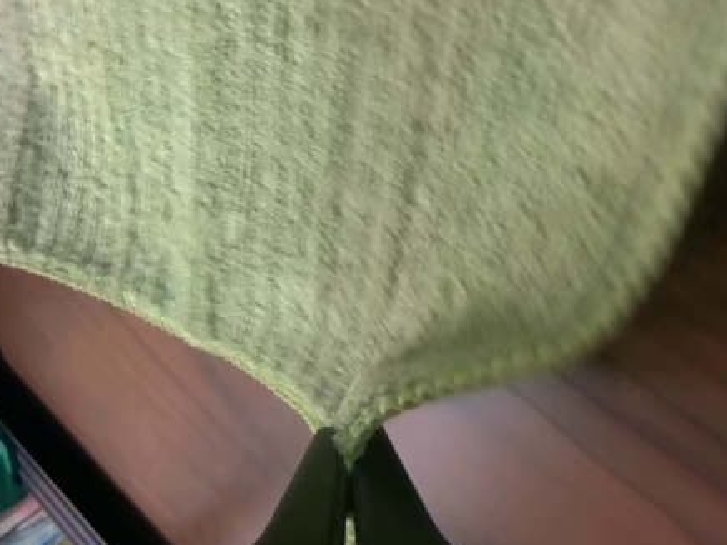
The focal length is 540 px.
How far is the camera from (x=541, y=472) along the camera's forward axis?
11.0 cm

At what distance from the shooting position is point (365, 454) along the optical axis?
0.264 feet

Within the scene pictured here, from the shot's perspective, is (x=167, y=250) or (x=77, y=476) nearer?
(x=167, y=250)

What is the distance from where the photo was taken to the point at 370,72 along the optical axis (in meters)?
0.10

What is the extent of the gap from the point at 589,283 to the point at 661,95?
3.0 cm

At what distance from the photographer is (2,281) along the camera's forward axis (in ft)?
0.82

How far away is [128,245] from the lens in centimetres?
14.9

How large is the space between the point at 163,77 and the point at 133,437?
169mm

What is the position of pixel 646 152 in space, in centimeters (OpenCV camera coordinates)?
(4.0, -1.7, 7.8)

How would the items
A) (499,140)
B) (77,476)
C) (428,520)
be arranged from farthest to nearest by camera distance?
(77,476)
(499,140)
(428,520)

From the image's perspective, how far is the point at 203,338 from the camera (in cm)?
14.3

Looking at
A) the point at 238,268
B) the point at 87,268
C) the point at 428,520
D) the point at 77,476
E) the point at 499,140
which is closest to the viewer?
the point at 428,520

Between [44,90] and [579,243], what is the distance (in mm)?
146

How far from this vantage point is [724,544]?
0.308ft

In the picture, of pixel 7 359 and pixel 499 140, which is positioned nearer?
pixel 499 140

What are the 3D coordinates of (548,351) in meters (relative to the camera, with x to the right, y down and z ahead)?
(0.033, 0.014, 0.097)

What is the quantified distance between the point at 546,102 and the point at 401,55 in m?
0.03

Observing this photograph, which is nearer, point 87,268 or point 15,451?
point 87,268

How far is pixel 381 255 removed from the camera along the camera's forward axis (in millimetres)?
108

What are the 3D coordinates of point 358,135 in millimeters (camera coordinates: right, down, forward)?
(-1, -26, 101)

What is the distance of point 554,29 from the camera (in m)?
0.08

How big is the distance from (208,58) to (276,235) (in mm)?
40
